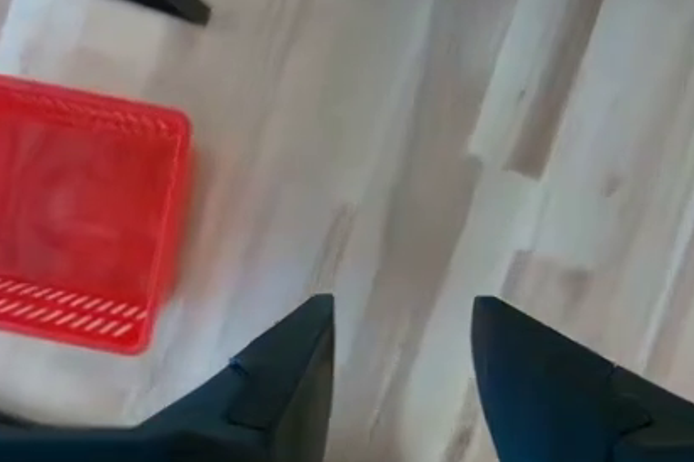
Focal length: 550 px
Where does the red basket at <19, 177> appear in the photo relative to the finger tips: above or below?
above
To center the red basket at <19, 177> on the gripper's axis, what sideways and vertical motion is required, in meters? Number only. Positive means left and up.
[+0.203, -0.022]
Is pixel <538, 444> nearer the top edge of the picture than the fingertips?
no
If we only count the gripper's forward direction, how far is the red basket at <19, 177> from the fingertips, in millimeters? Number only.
197
